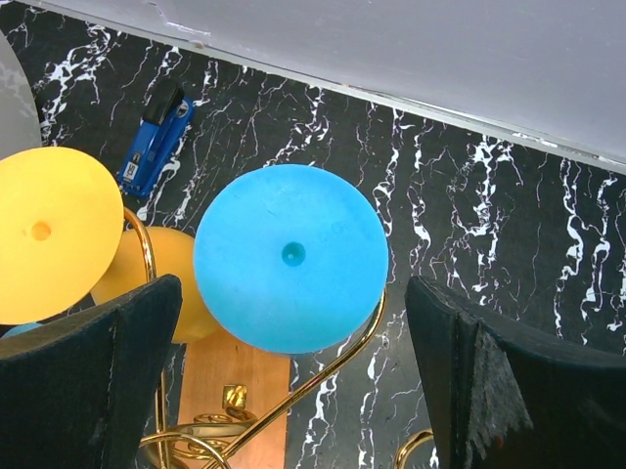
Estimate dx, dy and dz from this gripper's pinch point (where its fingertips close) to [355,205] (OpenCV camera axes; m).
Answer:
(0.025, -0.030, 0.008)

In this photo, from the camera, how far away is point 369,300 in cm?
14.6

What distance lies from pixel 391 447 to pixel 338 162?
363 mm

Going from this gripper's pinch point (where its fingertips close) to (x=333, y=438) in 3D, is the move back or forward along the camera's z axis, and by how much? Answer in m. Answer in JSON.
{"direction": "forward", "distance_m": 0.296}

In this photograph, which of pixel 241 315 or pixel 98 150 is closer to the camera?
pixel 241 315

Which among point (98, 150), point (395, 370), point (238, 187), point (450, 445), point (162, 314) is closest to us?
point (450, 445)

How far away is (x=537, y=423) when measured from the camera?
0.07 m

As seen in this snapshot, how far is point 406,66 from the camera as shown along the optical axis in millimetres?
525

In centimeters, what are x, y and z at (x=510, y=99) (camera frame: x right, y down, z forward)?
(27.5, -19.5, 53.4)

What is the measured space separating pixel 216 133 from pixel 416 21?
28.9 cm

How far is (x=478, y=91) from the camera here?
536 mm

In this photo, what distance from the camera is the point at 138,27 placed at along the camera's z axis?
555mm

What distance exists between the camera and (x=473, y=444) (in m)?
0.09

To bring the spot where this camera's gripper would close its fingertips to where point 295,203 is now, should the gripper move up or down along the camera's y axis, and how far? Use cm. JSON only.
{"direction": "up", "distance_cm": 3.1}

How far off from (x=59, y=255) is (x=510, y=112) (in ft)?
1.95

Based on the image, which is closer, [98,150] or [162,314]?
[162,314]

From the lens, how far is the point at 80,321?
9.2 centimetres

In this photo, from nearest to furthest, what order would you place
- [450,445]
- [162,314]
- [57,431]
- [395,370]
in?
[57,431]
[450,445]
[162,314]
[395,370]

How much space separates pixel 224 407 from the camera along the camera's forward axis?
393 mm

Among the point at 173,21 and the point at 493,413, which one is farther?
the point at 173,21

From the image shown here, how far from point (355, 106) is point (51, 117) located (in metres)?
0.42

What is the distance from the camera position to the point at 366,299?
146 millimetres

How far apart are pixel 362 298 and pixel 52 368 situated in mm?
100

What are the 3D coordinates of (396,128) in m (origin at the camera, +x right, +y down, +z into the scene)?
(0.119, -0.158, 0.552)

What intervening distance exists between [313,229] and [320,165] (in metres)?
0.39

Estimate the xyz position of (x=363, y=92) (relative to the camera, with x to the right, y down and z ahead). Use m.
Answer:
(0.073, -0.214, 0.562)

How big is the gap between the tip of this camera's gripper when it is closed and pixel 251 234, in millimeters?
24
